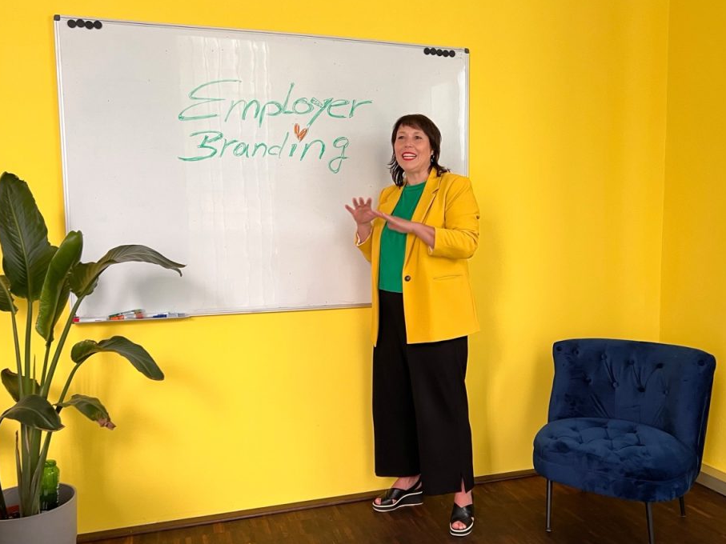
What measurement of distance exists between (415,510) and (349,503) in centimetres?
28

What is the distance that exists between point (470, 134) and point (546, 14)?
2.10 ft

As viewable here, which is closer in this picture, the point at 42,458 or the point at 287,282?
the point at 42,458

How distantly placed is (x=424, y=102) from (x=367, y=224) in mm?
607

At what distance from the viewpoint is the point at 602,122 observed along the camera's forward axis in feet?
9.76

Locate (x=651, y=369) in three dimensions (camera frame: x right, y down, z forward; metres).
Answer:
(1.13, 0.38, 2.55)

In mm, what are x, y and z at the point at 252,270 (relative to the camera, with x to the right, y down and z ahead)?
(-430, -5, 2563)

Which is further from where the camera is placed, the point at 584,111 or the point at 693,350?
the point at 584,111

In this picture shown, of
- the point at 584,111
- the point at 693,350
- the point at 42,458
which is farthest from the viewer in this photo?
the point at 584,111

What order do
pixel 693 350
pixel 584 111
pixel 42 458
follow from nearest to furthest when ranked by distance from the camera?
pixel 42 458 → pixel 693 350 → pixel 584 111

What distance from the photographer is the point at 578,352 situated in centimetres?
268

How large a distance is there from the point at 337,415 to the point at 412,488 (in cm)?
43

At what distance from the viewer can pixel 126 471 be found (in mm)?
2482

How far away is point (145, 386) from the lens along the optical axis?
8.16ft

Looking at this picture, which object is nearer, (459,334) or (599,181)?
(459,334)

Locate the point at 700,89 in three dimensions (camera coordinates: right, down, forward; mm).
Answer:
(1484, -803, 2836)

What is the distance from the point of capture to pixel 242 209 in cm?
254

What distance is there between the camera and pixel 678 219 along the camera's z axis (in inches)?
118

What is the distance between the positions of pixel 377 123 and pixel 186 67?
0.77 metres

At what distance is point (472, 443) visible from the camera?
289 centimetres

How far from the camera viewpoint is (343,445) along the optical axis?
2736 millimetres

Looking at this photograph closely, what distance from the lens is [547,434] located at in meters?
2.43

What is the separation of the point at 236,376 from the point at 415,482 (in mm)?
863
